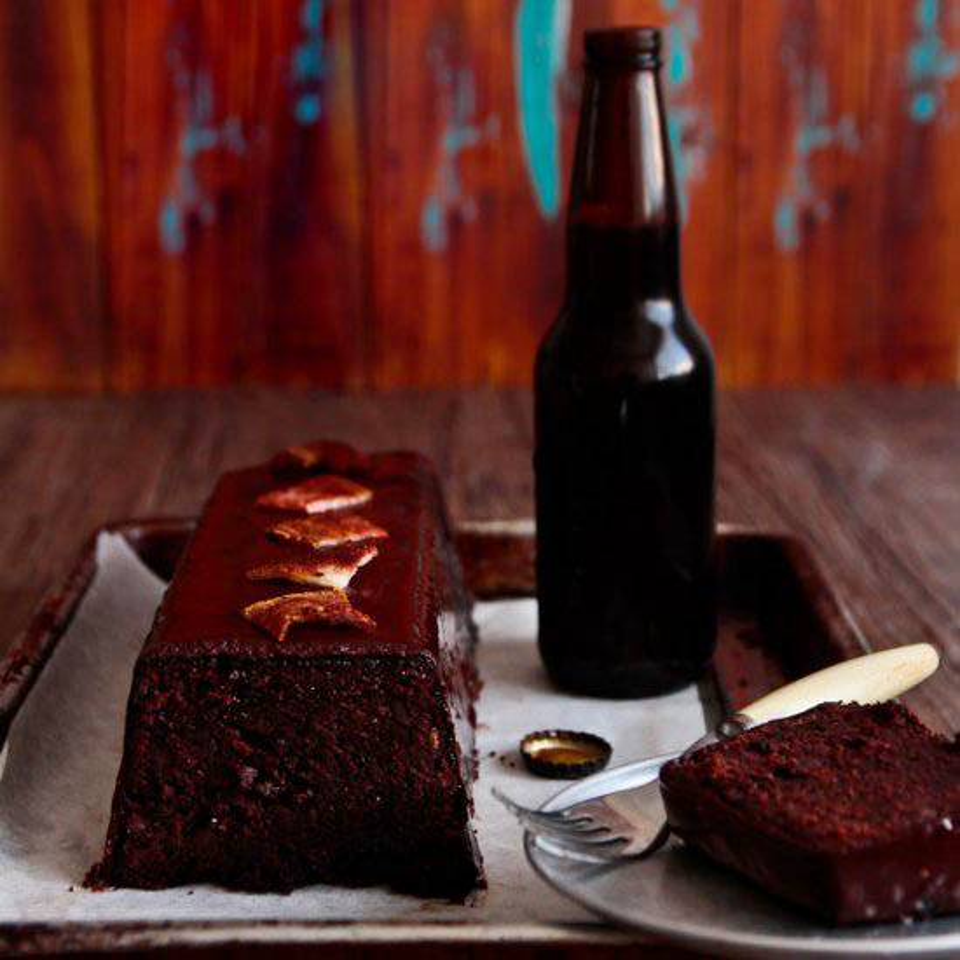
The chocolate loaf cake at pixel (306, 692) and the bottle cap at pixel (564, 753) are 13 cm apart.
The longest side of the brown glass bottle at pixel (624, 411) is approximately 23 cm.
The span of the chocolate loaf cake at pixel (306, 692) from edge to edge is 10 cm.
